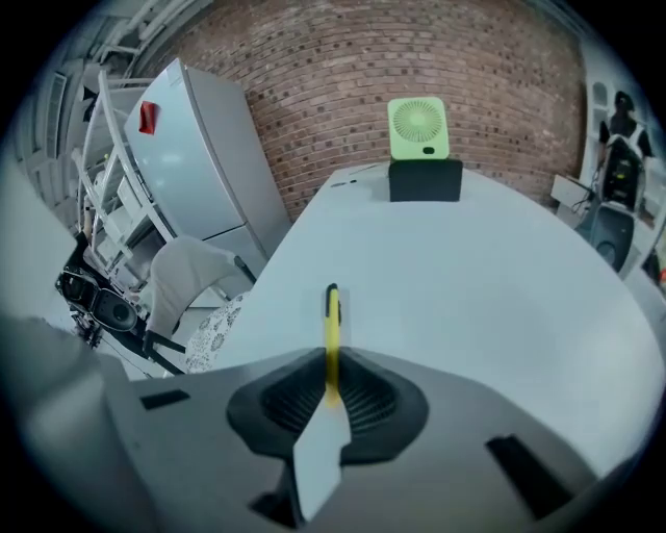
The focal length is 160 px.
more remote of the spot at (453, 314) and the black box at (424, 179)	the black box at (424, 179)
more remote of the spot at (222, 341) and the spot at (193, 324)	the spot at (193, 324)
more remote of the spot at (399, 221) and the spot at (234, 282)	the spot at (234, 282)
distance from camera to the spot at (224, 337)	50.4 cm
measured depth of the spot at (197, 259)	57.7 cm
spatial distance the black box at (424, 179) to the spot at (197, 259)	86.2 cm
